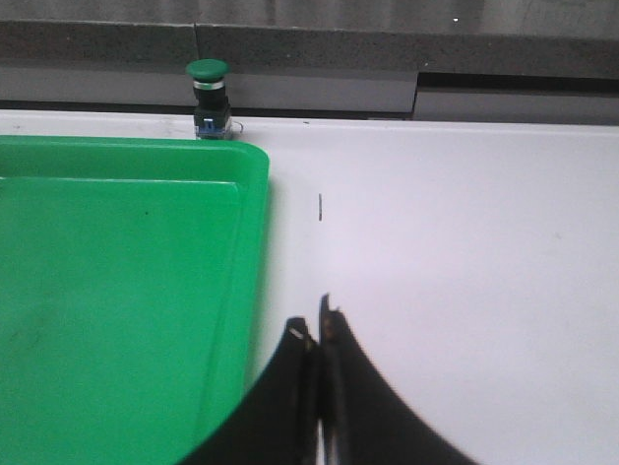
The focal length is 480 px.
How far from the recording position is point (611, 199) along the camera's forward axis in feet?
1.371

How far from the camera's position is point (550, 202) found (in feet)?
1.349

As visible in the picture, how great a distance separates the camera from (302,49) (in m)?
0.477

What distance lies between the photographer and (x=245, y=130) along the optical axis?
0.504 meters

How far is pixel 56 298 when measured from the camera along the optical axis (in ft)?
1.000

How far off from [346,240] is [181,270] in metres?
0.122

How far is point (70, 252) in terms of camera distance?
339 mm

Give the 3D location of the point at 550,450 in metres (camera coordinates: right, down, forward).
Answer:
(0.117, 0.106, 0.241)

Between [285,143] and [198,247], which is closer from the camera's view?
[198,247]

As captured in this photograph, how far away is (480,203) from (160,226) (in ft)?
0.851

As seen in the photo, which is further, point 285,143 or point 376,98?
point 376,98

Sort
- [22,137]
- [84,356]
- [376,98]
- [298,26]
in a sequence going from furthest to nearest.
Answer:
[376,98]
[298,26]
[22,137]
[84,356]

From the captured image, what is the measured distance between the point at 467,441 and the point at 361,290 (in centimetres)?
11.1

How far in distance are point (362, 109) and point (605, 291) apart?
30.1cm

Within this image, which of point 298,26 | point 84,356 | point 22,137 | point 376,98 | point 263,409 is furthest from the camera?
point 376,98

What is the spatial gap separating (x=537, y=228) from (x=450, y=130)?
17.1 cm

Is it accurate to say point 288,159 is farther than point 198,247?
Yes

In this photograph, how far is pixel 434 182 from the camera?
0.432 m

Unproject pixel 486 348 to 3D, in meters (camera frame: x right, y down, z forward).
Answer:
(0.104, 0.068, 0.288)

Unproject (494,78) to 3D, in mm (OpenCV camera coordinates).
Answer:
(193, -161, 506)

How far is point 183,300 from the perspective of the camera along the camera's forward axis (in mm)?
307

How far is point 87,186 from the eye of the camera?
0.404m

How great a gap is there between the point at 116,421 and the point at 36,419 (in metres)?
0.039
